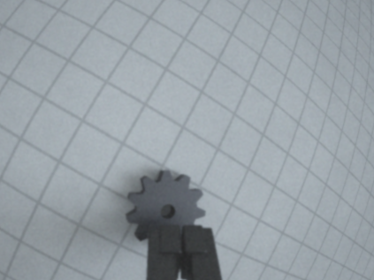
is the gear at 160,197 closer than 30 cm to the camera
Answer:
Yes
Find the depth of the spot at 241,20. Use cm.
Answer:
14.4 cm
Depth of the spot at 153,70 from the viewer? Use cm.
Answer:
12.3 cm
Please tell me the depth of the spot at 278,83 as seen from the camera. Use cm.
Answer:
15.0 cm
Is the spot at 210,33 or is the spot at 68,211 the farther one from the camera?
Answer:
The spot at 210,33
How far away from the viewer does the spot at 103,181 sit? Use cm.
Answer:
11.1 cm
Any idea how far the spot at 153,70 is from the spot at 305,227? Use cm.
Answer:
13.3 cm
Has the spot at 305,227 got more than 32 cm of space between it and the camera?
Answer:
No
